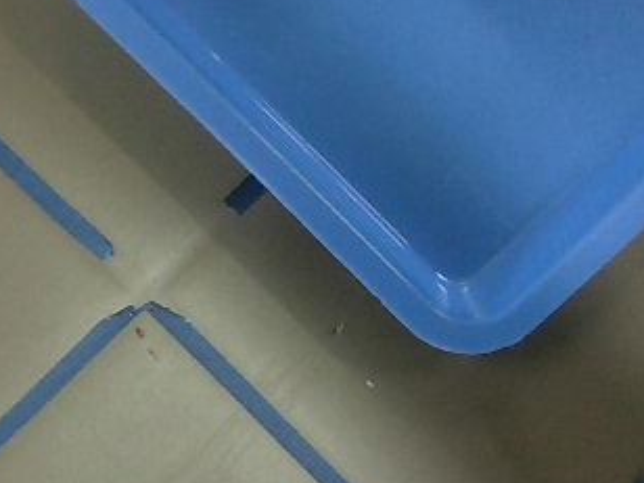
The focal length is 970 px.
Operator: Taking 20cm as the threshold, is the point at (601, 182) beyond it from the camera? Answer in JSON.
Robot: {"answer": true}
Operator: For this image, is the point at (151, 458) less than 20cm away from the camera? Answer in JSON.
Robot: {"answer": false}
Operator: i need the depth for the point at (289, 76)
Use cm. Answer in JSON.
Robot: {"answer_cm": 42.4}
Operator: Estimate how far from the lens the point at (32, 189) is. Use cm. Answer in JSON.
Robot: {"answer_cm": 42.6}
Operator: From the point at (32, 189), how far is the point at (544, 258), in cm? Answer in JSON.
Robot: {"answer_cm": 22.8}
